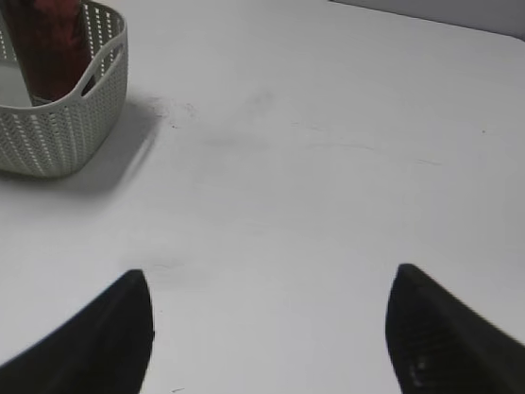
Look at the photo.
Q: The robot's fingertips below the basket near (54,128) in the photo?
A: yes
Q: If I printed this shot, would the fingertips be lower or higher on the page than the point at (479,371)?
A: higher
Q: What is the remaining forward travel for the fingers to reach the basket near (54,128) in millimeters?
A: ~234 mm
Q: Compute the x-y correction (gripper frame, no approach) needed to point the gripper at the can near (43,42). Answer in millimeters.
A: 166 mm to the left, 42 mm up
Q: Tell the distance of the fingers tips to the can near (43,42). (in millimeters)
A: ~324 mm
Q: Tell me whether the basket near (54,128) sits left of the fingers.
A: yes
